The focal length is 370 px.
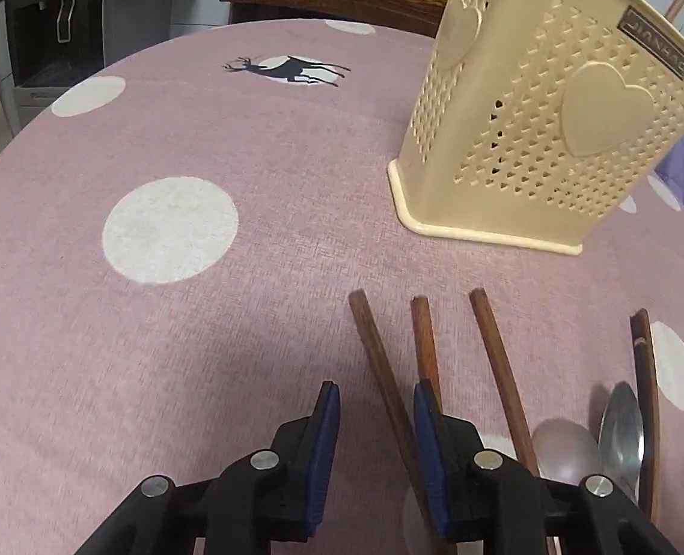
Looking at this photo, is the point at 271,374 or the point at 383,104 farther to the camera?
the point at 383,104

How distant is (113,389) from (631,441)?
21.9cm

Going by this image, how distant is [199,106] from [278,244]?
0.144 meters

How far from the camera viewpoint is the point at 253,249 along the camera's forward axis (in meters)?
0.162

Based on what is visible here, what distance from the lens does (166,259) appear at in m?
0.151

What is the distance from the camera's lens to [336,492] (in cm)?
10.8

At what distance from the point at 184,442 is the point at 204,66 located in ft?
0.980

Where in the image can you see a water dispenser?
(58,9)

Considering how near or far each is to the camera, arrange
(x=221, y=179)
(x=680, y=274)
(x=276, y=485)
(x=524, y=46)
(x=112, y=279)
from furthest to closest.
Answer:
(x=680, y=274), (x=221, y=179), (x=112, y=279), (x=524, y=46), (x=276, y=485)

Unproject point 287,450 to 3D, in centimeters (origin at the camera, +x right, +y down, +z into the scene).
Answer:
(-1.3, 4.0, 7.8)

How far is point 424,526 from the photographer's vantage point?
0.104 m

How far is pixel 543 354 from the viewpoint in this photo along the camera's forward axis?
0.156m

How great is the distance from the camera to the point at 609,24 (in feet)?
0.278

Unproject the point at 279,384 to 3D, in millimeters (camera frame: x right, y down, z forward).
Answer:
(-23, 38, 128)

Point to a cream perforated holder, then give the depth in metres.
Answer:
(545,135), 0.135 metres

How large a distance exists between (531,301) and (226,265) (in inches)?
5.96

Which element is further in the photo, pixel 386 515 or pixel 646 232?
pixel 646 232

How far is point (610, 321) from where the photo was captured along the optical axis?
180mm

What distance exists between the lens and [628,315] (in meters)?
0.186
